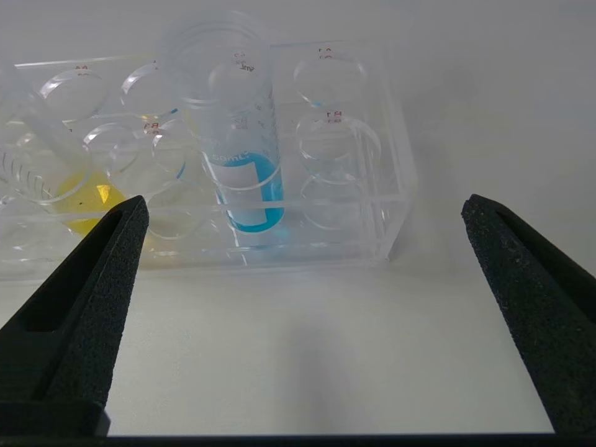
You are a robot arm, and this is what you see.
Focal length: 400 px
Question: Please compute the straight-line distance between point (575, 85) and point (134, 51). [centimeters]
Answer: 30.3

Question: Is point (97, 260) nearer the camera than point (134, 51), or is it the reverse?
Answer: point (97, 260)

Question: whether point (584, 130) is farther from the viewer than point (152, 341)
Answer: yes

